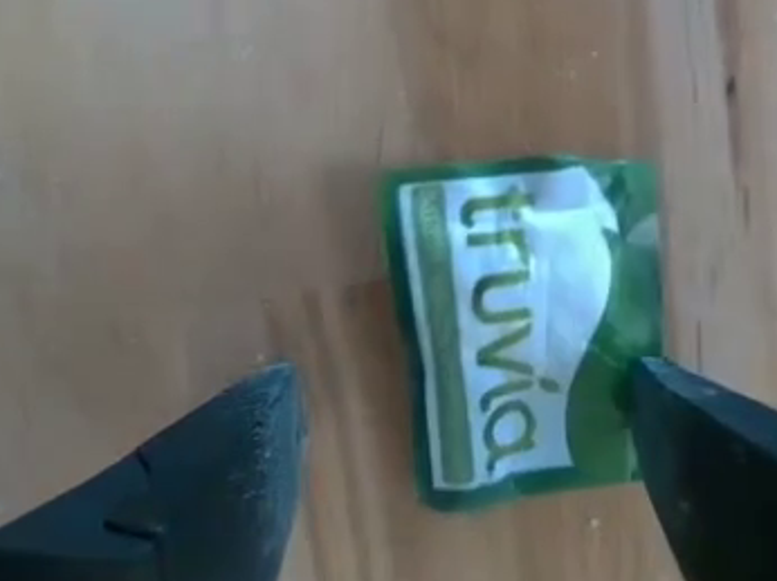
What does the packet measure across? (in meters) Leave out the unit.
=> 0.035
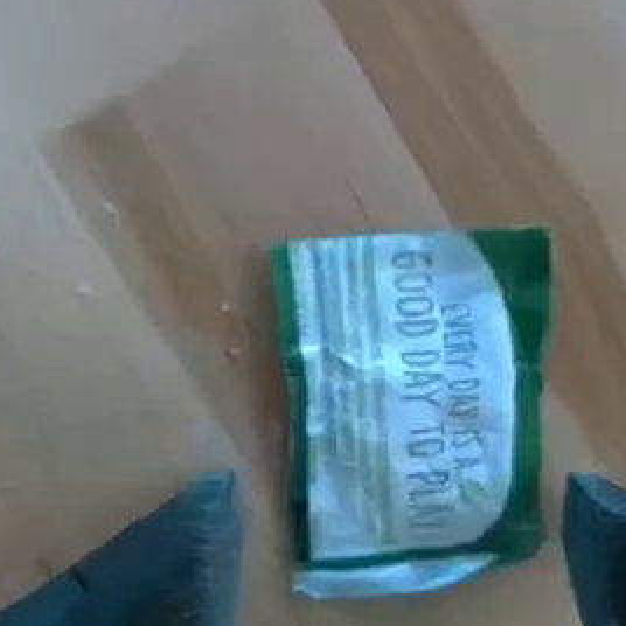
What does the single flat wrapper measure across? (in meters) Leave out the unit.
=> 0.036
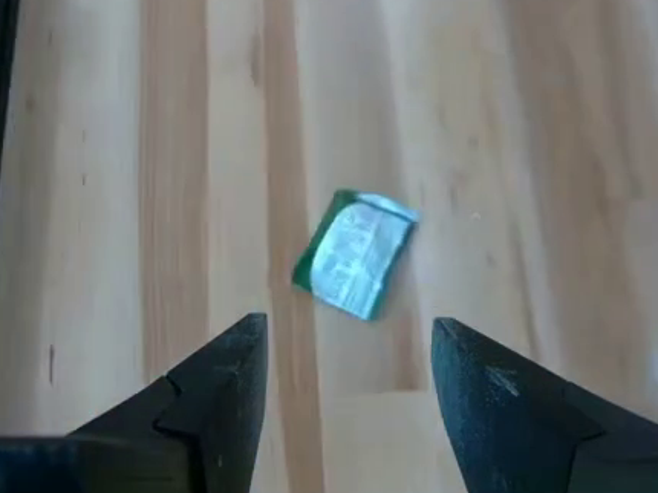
What does the lone candy measure across? (in meters) Leave out the unit.
=> 0.036
